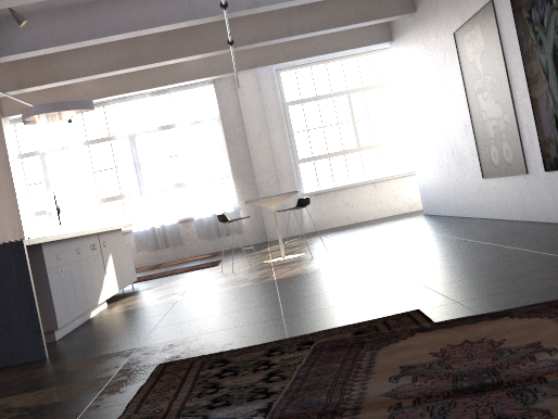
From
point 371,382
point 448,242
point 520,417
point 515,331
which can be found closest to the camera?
point 520,417

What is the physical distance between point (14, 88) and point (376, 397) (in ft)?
43.3

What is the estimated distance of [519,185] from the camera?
11.8m

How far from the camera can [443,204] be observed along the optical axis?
16954 millimetres

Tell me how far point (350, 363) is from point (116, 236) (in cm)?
910

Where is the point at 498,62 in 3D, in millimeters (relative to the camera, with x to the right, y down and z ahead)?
(2662, -1782, 11556)

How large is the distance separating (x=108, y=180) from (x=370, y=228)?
21.9 ft

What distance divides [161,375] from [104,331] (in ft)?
11.3

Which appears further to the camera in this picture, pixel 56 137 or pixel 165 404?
pixel 56 137

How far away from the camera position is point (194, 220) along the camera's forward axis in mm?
21199

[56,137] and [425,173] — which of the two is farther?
[56,137]

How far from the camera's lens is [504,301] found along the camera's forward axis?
575cm

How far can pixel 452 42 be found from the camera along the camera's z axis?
543 inches

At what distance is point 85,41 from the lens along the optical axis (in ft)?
42.5

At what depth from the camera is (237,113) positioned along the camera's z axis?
70.3ft

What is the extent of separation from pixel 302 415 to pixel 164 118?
1824 centimetres

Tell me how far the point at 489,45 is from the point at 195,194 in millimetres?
10616

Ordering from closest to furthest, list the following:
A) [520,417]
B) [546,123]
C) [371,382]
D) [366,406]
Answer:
[520,417], [366,406], [371,382], [546,123]

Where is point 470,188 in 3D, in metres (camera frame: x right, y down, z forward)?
(2.91, -0.32, 14.53)

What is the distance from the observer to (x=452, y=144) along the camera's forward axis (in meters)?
15.2

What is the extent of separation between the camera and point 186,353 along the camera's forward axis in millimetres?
6343

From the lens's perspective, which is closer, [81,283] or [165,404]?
[165,404]

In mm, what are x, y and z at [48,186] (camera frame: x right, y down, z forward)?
(-5078, -516, 21303)
